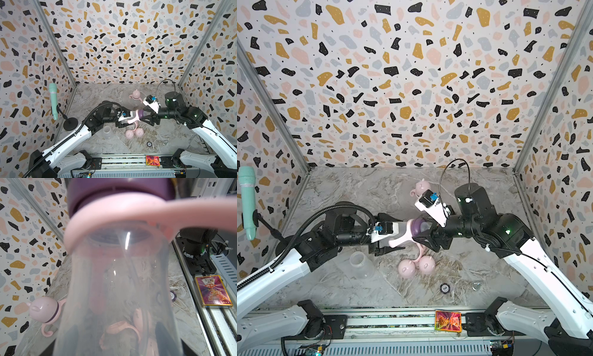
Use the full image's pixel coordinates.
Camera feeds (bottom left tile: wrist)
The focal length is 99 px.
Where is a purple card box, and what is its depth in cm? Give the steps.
Position in the image: (213, 292)
Edge pixels: (208, 276), (218, 306)
Size in the image = sqrt((218 - 208)^2 + (306 - 276)^2) = 32 px
Physical size ≈ 9.0 cm
Distance = focal length * physical size / size in the image = 99 * 9.0 / 32 = 27.8 cm
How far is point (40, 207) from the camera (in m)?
0.629
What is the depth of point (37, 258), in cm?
60.3
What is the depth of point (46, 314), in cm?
28.3
